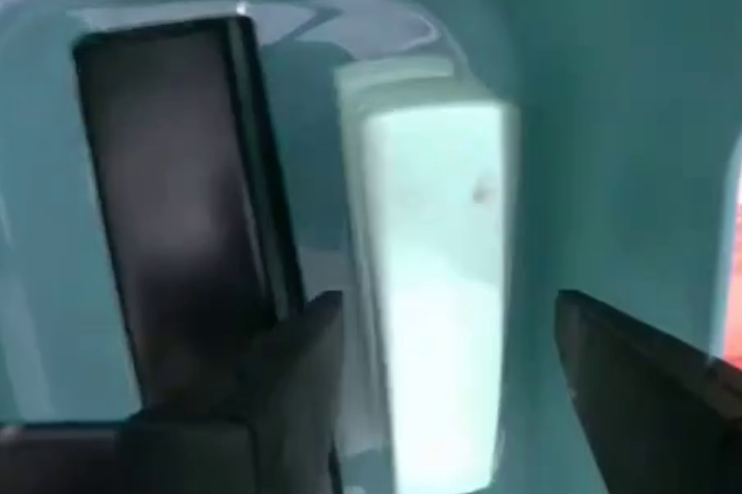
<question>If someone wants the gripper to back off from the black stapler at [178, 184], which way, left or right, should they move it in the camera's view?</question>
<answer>right</answer>
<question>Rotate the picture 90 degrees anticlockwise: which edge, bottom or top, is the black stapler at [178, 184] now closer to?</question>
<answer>bottom</answer>
